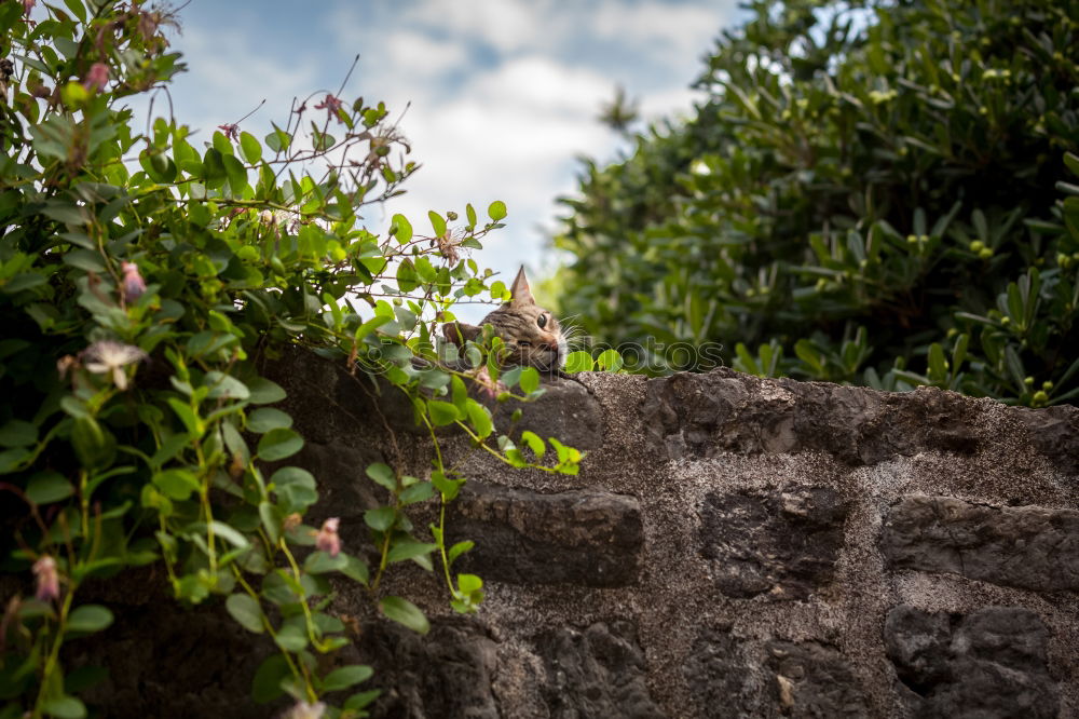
The pink flower at pixel [111, 360], the gray stone at pixel [801, 417]: bigger? Tell me briefly.
=> The gray stone, by longest dimension.
Which is more close to camera, the pink flower at pixel [111, 360] or the gray stone at pixel [801, 417]? Answer in a sentence.
=> The closer one is the pink flower.
